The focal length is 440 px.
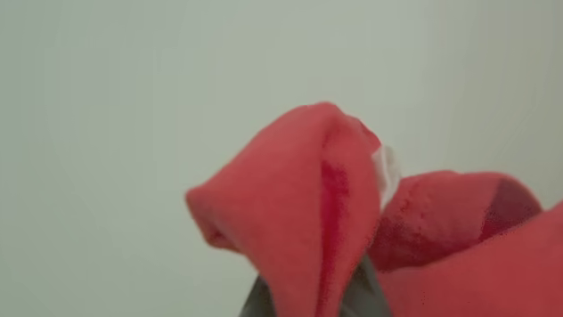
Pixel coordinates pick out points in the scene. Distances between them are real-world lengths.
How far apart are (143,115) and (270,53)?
0.469 feet

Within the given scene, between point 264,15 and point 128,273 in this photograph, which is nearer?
point 128,273

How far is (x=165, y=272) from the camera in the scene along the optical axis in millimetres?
383

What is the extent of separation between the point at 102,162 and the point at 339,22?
0.281 meters

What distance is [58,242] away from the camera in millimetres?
341

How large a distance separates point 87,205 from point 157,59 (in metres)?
0.131

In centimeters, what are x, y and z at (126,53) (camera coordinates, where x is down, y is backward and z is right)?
(-8.2, -35.6, -12.2)

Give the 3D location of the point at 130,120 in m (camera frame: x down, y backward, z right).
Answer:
(-0.030, -0.360, -0.121)

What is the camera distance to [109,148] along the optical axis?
35.3 cm

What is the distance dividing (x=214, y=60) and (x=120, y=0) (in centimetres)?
8.8

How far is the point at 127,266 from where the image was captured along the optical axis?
368 mm

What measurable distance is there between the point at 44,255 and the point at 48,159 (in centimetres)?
7.4

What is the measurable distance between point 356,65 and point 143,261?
0.304 m

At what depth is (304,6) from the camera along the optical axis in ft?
1.497

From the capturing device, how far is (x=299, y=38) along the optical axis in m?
0.456

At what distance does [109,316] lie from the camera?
0.364 meters

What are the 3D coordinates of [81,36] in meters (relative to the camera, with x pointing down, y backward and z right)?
(-0.092, -0.339, -0.150)

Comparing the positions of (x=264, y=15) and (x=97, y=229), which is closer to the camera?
(x=97, y=229)

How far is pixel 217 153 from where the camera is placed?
398mm

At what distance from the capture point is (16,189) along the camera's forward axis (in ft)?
1.065
